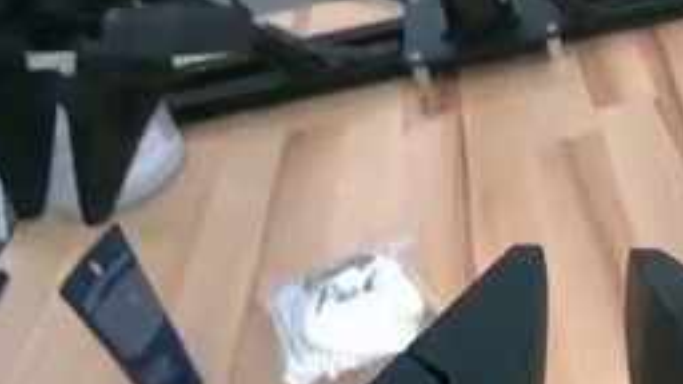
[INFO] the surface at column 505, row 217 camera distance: 20.6 inches
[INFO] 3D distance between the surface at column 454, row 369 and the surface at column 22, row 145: 15.4 inches
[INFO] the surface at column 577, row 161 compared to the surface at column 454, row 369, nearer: the surface at column 454, row 369
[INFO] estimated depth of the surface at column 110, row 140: 16.0 inches
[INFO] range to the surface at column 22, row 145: 16.9 inches
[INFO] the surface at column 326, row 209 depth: 23.1 inches
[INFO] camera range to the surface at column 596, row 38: 26.0 inches
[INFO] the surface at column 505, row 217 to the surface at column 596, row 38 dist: 8.6 inches
